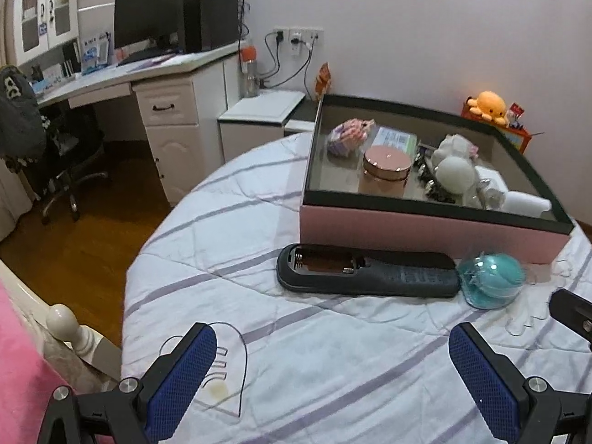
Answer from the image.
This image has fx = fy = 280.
Teleop here, how wide is the round metallic lid so I can set the jaws in cm? Number only. 4.4
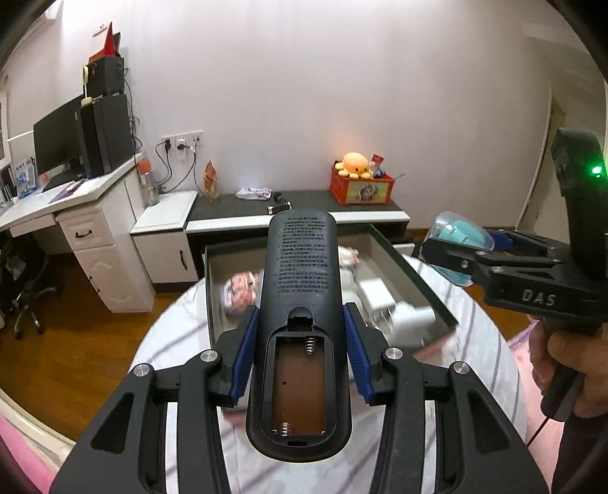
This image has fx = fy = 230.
Teleop here, how wide is the orange plush so I can set the jaws in cm? Number only. 18.9
